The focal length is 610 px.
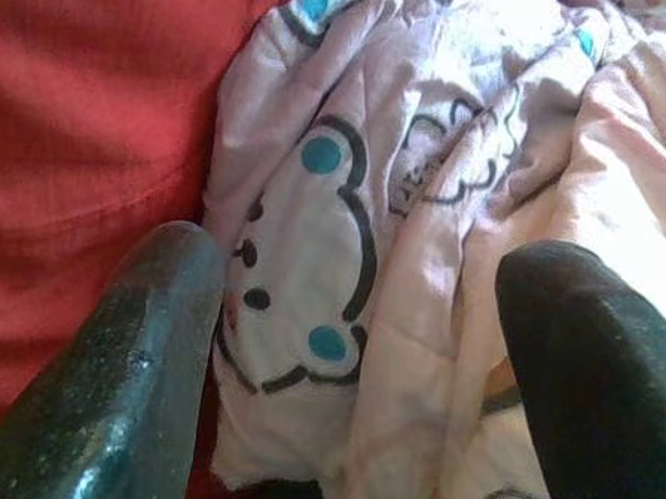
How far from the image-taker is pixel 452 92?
417 millimetres

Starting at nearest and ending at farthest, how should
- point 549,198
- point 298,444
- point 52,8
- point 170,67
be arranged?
point 52,8 → point 170,67 → point 549,198 → point 298,444

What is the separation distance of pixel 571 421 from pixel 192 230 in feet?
0.206

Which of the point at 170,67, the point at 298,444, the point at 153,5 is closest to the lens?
the point at 153,5

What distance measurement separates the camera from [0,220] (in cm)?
31.2

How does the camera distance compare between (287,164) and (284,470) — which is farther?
(284,470)

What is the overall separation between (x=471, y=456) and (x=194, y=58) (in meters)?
0.277

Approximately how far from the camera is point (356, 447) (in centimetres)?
39.9

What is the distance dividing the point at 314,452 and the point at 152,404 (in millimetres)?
410

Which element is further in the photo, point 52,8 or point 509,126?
point 509,126

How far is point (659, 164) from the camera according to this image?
14.79 inches

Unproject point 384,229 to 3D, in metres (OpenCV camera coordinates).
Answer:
(0.033, -0.013, 0.392)

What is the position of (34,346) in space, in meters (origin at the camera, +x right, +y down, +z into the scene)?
(-0.198, 0.064, 0.394)

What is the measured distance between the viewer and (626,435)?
6.7 centimetres

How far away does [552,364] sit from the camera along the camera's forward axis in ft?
0.281

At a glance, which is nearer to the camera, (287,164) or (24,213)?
(24,213)

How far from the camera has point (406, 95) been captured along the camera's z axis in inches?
15.80

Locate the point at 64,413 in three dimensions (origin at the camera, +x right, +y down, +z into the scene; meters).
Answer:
(-0.026, 0.016, 0.058)

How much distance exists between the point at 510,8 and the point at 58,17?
35.3 centimetres

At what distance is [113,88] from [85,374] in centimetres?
28.6

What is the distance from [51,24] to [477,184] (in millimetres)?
262

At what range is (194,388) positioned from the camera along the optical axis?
0.083 metres

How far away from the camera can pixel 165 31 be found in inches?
12.41
